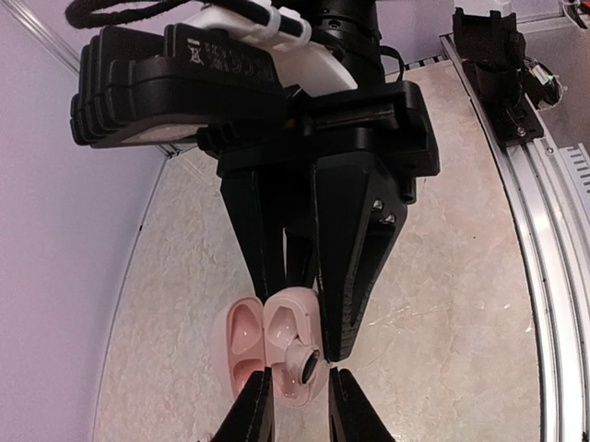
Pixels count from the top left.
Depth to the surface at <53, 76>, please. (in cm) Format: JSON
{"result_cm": 55.2}
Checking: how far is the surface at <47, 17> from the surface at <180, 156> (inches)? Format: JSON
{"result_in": 19.9}
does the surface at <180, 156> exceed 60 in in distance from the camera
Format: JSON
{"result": false}
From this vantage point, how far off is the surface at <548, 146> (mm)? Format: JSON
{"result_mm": 317}
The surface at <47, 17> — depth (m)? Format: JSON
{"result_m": 0.490}
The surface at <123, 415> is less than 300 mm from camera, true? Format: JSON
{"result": false}
